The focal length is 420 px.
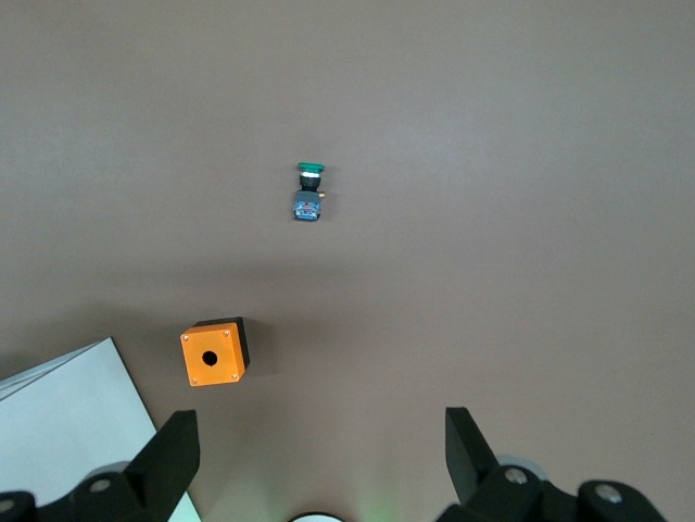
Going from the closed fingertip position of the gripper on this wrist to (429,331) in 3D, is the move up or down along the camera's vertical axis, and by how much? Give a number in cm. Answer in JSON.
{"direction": "down", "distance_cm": 4.4}

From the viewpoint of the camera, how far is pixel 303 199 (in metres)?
0.584

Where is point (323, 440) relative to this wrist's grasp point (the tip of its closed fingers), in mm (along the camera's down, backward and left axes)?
(227, -511, 33)

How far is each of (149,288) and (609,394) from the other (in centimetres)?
72.9

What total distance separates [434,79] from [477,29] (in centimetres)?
8.4

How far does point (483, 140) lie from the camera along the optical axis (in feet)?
1.927

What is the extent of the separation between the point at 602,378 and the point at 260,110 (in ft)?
2.134

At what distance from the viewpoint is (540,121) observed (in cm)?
58.1

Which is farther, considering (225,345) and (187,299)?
(187,299)

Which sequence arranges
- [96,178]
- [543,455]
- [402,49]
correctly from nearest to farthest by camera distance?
[402,49] < [96,178] < [543,455]

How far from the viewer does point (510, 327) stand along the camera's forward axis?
0.633 meters

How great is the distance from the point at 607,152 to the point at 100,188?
0.732 metres

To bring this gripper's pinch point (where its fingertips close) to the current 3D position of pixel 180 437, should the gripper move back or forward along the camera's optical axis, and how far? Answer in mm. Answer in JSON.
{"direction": "back", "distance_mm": 30}

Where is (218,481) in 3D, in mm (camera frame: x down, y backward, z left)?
(363, -693, 218)

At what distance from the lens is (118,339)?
2.147 feet

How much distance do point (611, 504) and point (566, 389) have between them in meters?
0.638

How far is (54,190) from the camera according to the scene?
61.7cm

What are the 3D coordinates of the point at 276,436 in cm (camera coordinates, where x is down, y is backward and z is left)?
(28.1, -67.6, 11.9)

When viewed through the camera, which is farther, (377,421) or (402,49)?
(377,421)

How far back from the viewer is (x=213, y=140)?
0.599 m

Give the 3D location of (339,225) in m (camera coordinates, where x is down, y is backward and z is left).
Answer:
(-0.054, -0.615, 0.016)

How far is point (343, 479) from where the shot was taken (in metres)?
0.687

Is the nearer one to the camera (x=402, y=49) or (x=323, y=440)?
(x=402, y=49)

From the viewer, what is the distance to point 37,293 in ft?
2.114

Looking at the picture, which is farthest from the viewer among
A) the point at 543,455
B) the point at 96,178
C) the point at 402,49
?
the point at 543,455

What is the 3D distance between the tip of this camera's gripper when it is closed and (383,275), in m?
0.468

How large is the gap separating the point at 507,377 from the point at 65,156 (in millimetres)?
740
